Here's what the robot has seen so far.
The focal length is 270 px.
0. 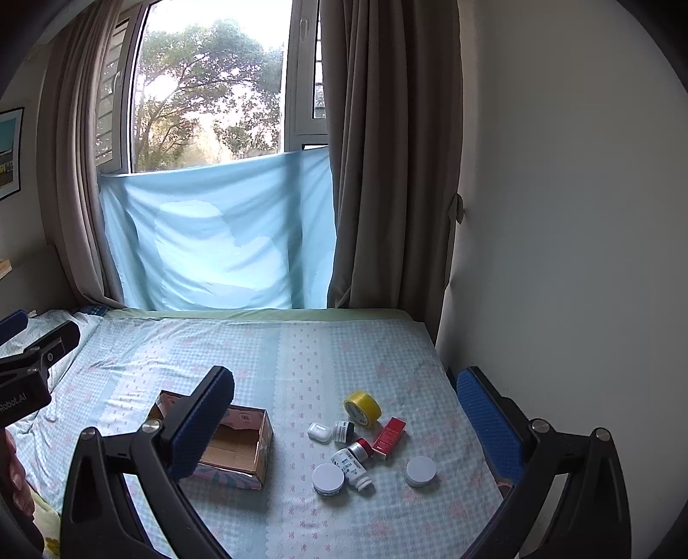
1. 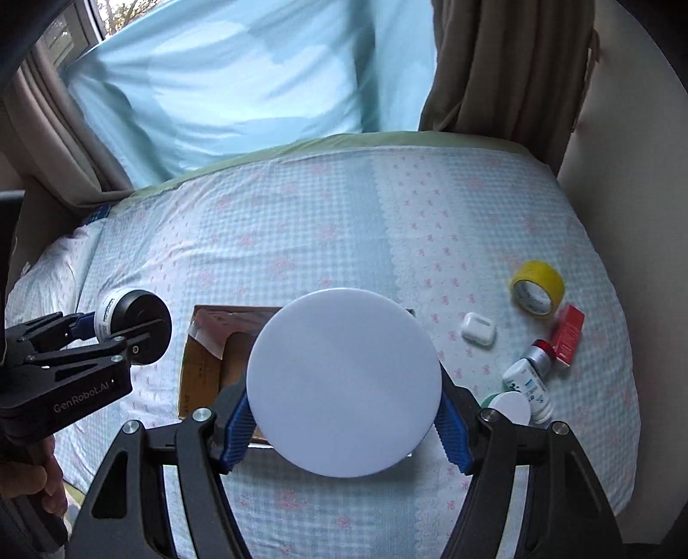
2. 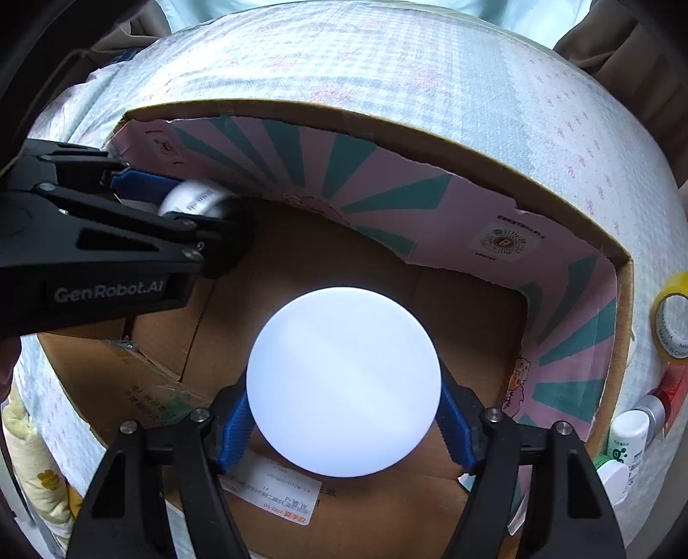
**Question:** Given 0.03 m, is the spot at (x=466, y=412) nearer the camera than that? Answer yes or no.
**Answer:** no

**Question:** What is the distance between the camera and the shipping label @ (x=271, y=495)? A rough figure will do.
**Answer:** ~0.09 m

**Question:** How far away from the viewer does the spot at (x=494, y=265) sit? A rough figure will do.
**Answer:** ~0.13 m

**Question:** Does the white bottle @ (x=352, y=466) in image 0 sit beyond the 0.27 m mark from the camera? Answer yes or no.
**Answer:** yes

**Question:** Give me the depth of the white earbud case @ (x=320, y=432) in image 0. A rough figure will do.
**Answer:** ~0.60 m

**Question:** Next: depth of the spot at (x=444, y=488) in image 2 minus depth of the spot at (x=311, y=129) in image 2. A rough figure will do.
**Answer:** ~0.03 m

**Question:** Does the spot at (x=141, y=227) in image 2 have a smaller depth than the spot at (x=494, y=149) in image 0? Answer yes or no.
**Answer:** yes

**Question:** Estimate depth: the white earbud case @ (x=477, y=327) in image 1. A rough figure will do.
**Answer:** ~0.37 m

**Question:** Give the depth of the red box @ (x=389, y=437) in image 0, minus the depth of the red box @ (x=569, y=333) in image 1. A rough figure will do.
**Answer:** 0.24 m

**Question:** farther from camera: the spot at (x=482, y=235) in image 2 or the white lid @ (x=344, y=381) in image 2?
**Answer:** the spot at (x=482, y=235) in image 2

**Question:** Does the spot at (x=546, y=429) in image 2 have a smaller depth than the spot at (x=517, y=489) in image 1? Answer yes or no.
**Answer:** yes

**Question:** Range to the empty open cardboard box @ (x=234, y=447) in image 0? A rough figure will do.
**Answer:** ~0.55 m

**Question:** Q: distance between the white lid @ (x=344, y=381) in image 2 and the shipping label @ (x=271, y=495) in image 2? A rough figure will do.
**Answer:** ~0.07 m

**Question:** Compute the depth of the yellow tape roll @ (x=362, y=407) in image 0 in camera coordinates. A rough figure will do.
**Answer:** ~0.59 m

